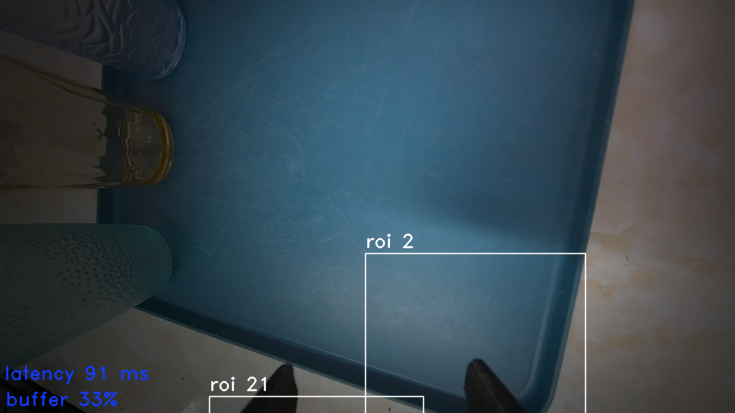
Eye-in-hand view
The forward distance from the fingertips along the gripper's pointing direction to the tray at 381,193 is 11.7 cm.
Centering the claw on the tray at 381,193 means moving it 0.2 cm to the right and 1.3 cm up.
